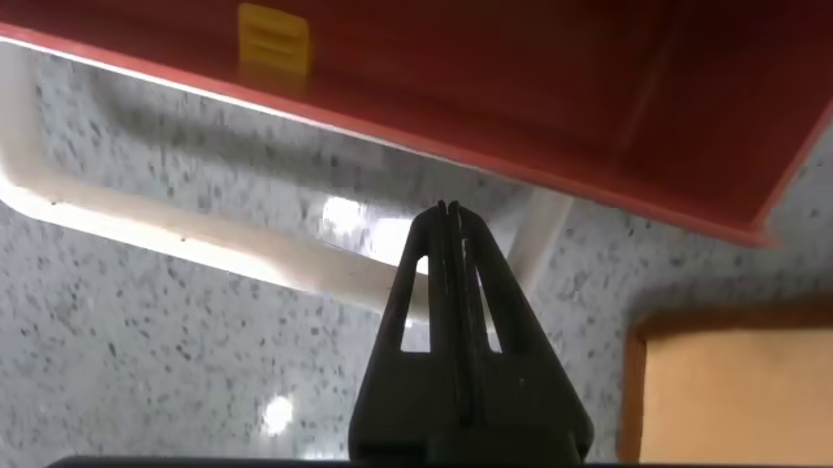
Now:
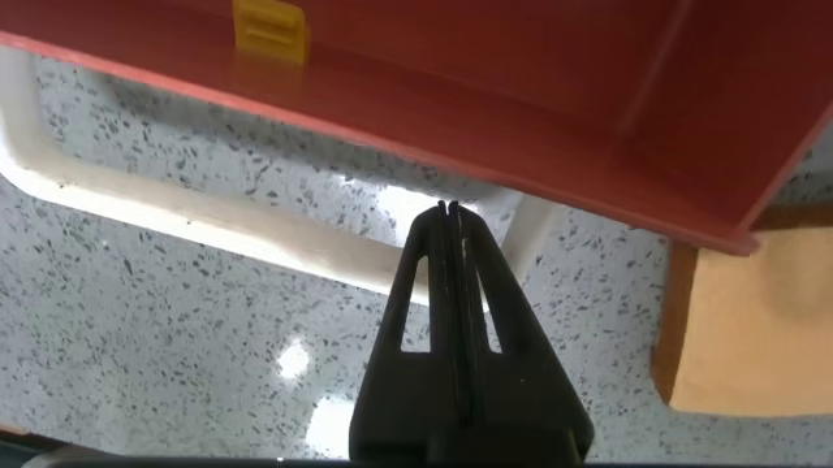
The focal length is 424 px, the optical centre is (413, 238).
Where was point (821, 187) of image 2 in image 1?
[754, 289]
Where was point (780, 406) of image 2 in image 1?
out of view
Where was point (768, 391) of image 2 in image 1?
out of view
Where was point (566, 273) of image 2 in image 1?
hidden
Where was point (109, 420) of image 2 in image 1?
out of view
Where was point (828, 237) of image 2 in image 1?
[759, 339]
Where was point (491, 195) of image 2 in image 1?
hidden
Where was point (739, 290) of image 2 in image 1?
[687, 385]
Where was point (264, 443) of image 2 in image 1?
out of view
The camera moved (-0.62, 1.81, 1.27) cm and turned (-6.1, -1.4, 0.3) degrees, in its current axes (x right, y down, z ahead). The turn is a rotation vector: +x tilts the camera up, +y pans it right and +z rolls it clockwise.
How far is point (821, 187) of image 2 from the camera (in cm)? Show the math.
Same point in image 1: (754, 289)
Lens distortion: small
With the camera's turn undone = (754, 289) rotated by (6.1, 1.4, -0.3) degrees = (769, 242)
Parallax in y = 242 − 187 = 55 px
Pixels from centre = 242 − 238 = 4 px
Depth = (focal length × move down − pixels from centre × move ahead) / parallax = (424 × 1.81 − 4 × 1.27) / 55 = (767.44 − 5.08) / 55 = 762.36 / 55 = 13.9 cm
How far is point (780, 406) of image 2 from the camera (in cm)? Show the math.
Same point in image 1: out of view, so can't triangulate
Depth ≈ 15.5 cm
